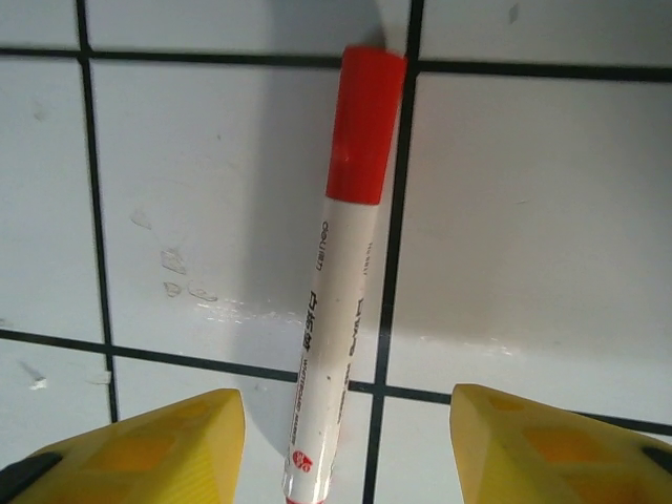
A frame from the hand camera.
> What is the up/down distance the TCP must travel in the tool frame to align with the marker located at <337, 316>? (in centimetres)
up: 0.4
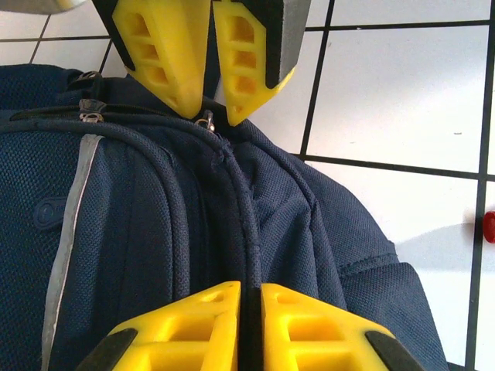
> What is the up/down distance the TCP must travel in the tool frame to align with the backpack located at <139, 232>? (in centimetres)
up: 0.5
